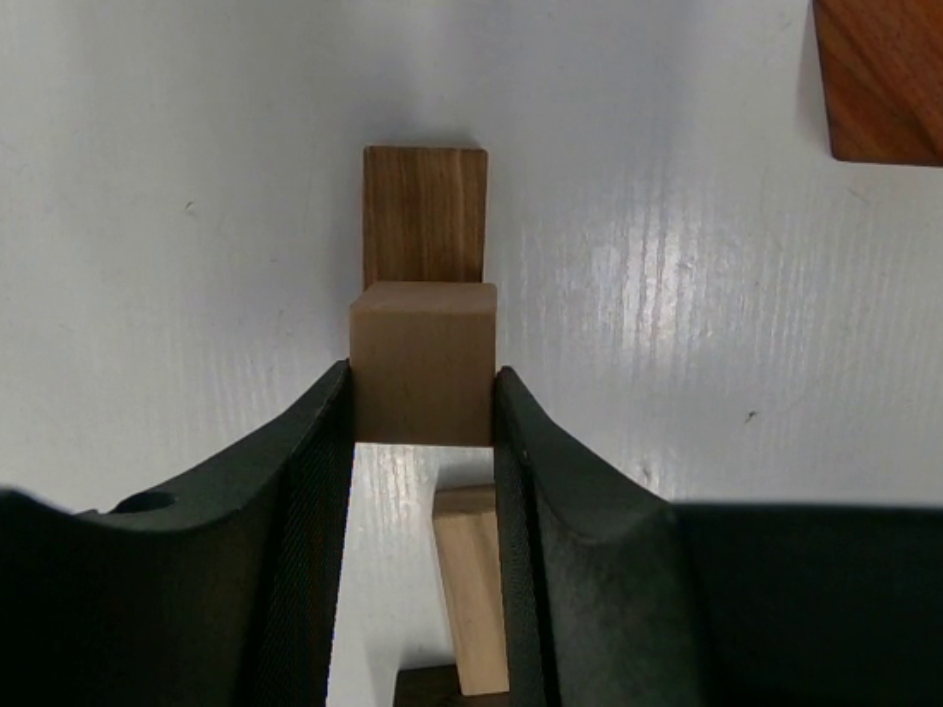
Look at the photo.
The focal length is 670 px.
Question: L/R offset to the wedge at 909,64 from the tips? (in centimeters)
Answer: right by 10.5 cm

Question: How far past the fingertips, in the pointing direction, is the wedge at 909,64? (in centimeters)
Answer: 5.1 cm

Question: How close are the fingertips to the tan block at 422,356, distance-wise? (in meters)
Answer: 0.013 m

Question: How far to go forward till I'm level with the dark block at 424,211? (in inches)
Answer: 1.5 in

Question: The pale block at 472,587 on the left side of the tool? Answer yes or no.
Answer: no

